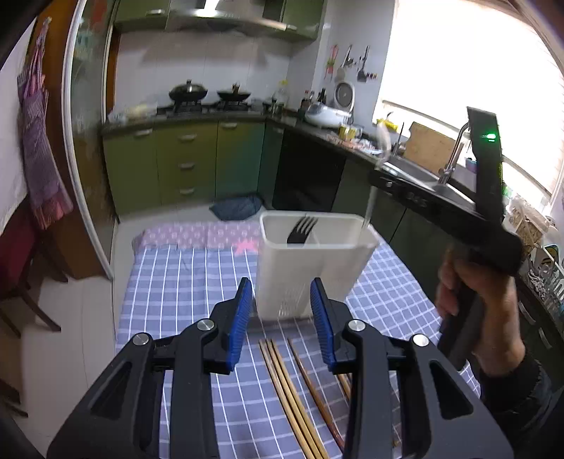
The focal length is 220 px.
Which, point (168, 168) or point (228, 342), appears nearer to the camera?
point (228, 342)

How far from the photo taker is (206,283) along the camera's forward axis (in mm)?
354

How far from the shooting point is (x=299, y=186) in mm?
1460

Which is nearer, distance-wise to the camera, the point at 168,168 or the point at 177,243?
the point at 177,243

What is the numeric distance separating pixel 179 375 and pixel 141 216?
1.901 metres

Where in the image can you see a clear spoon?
(369, 209)

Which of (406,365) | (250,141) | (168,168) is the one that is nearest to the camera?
(406,365)

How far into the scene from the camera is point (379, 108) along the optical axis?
4.340ft

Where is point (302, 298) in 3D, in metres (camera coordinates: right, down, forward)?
(0.032, 0.094, 0.291)

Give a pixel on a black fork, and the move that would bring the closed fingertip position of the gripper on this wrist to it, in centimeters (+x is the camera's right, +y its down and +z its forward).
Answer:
[303, 230], offset (3.1, -3.6, 15.4)

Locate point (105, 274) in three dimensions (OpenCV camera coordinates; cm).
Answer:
(-113.9, 28.3, 105.2)

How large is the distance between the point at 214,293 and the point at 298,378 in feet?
0.629

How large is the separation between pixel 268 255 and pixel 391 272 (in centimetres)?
35.5

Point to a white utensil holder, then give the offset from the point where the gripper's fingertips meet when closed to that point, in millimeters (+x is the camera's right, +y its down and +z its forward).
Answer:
(310, 268), offset (36, 9, 118)

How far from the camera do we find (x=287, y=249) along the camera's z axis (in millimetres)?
221

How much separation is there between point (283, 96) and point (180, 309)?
7.571 ft

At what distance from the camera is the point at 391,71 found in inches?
43.90

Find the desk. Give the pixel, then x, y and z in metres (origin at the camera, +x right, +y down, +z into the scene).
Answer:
[183, 282], at (-0.169, 0.091, 0.346)

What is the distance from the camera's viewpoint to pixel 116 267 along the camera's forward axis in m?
1.132

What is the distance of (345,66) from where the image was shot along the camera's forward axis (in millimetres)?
1400

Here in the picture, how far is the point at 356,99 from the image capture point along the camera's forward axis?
1.442 m
